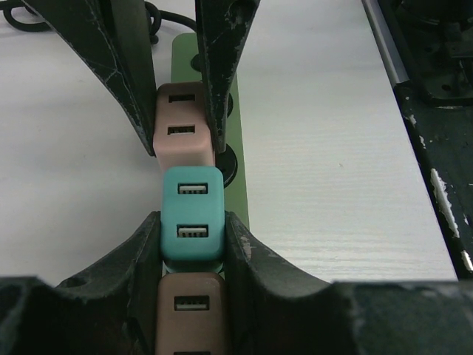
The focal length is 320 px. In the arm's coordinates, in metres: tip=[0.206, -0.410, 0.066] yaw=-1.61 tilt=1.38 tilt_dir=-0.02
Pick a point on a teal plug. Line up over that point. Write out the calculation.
Teal plug: at (192, 208)
Where the gripper would land: (194, 218)
Offset right in the picture: about 0.002 m
Offset up in the picture: about -0.004 m
Picture right, in the arm's axes = (cos(yaw), sin(yaw)) = (cos(-1.61), sin(-1.61)) = (-0.039, -0.999)
Picture up, in the arm's axes = (-sin(yaw), cos(yaw)) = (0.999, -0.039)
Move = offset right * picture right + offset up * picture up = 0.002 * (-0.039, -0.999) + (-0.004) * (0.999, -0.039) = (-0.004, -0.002) m
New position = tip + move = (0.206, -0.410) + (-0.004, -0.002) = (0.202, -0.412) m
Length of the move = sqrt((-0.004)^2 + (-0.002)^2) = 0.004 m
Lined up before the move (within 0.02 m)? 0.004 < 0.02, so yes
